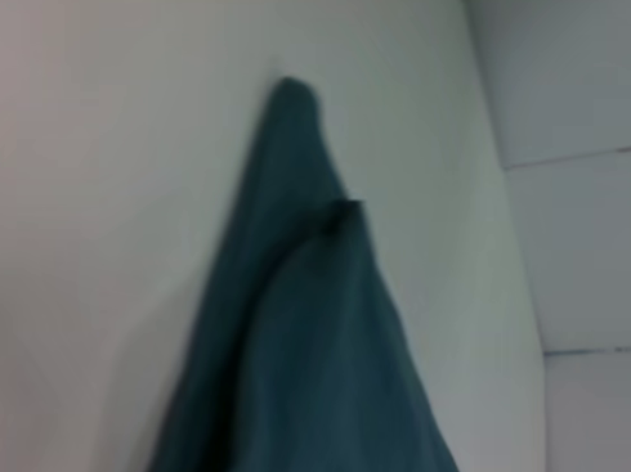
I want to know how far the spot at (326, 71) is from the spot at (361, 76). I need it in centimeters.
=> Approx. 6.8 cm
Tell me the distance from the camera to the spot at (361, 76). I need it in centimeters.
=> Approx. 48.7 cm
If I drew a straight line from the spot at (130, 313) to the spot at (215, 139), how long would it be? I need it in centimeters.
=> Approx. 9.0 cm
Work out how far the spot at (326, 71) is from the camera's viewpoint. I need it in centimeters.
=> Approx. 42.4 cm
